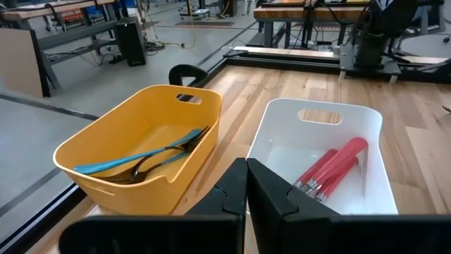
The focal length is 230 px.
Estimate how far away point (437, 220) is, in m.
0.035
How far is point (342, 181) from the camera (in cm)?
29.1
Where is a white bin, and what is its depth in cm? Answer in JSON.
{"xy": [293, 140], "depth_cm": 34.1}
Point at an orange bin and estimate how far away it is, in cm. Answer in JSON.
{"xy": [152, 119], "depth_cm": 39.6}
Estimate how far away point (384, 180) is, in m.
0.223
